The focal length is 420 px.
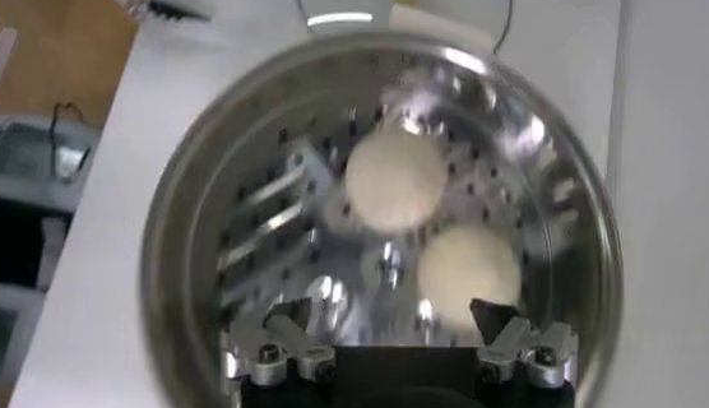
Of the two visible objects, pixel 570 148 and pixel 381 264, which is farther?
pixel 381 264

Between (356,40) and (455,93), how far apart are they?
0.091 m

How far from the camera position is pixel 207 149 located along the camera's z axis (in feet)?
0.879

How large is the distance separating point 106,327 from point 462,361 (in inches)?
16.22

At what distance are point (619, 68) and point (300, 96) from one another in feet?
1.551

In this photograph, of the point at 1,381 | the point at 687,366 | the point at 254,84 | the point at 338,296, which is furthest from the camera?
the point at 1,381

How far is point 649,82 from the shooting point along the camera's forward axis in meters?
0.535

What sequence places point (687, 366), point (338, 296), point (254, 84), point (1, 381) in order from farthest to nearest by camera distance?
point (1, 381), point (687, 366), point (338, 296), point (254, 84)

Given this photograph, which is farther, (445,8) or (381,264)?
(445,8)

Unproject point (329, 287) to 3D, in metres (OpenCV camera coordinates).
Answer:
(-0.018, 0.063, 0.315)

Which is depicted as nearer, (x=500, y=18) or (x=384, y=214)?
(x=384, y=214)

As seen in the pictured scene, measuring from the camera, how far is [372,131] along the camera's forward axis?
13.08 inches

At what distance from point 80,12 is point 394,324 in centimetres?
138.9

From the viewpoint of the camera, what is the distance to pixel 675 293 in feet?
1.615

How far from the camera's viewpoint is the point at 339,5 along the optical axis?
519mm

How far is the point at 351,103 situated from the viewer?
33.2cm

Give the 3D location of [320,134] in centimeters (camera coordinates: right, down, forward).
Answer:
(-2.6, -5.4, 32.8)

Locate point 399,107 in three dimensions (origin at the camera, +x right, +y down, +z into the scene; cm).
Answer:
(3.7, -7.8, 33.8)

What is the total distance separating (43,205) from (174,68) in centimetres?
59.2

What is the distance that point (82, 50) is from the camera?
3.966 feet

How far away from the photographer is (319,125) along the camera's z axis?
32.9 cm

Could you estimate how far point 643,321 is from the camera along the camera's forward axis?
483mm

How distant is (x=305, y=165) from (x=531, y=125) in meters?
0.170
